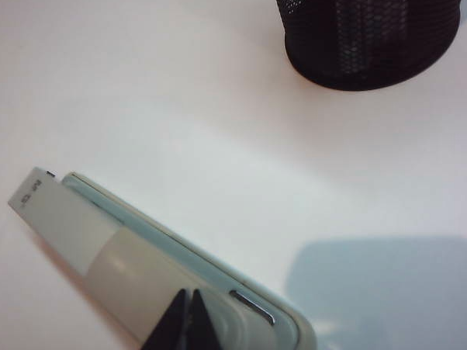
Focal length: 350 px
1. How far is the stapler near (149, 268) from where the picture was taken? A rough figure will do.
12 cm
2. Left or right of the claw is the stapler near (149, 268)?
left
